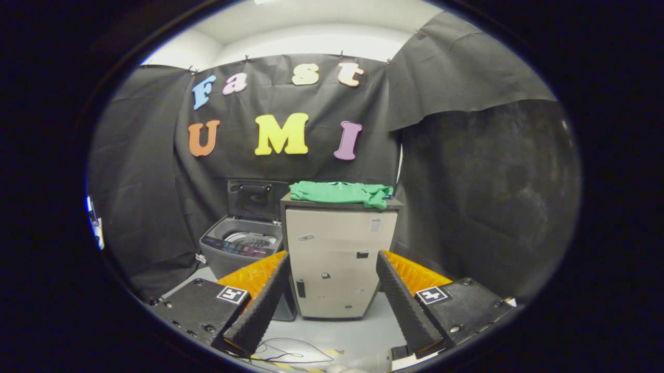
is the shirt at x=339, y=194 nearer to camera compared to the point at x=229, y=163
[A] Yes
[B] No
A
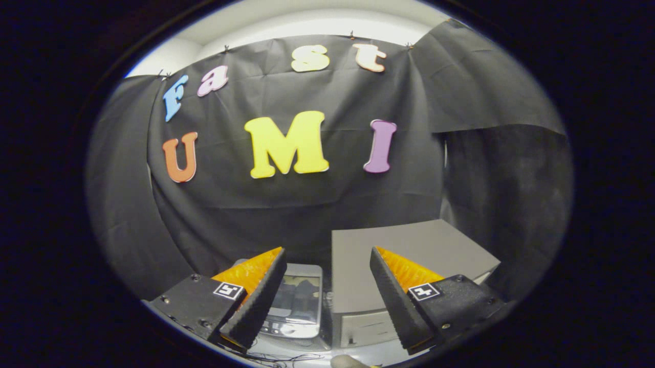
is the point at x=249, y=139 nearer to camera compared to the grey box at x=414, y=245
[A] No
[B] Yes
A
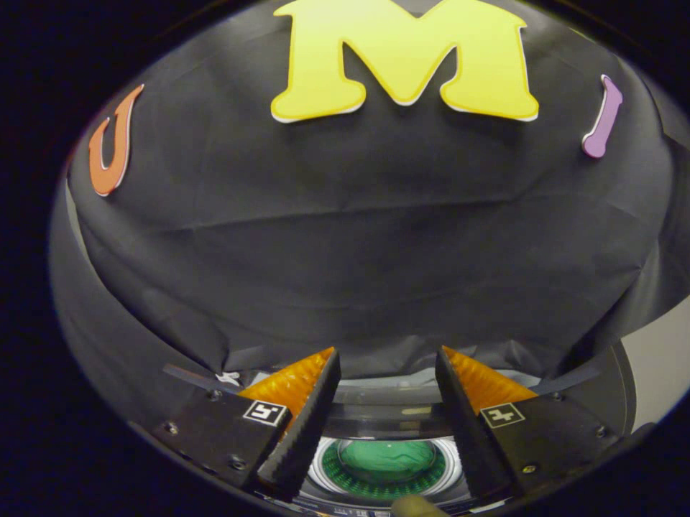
is the point at x=477, y=112 nearer to camera compared to the point at x=485, y=182
[A] No
[B] Yes
B
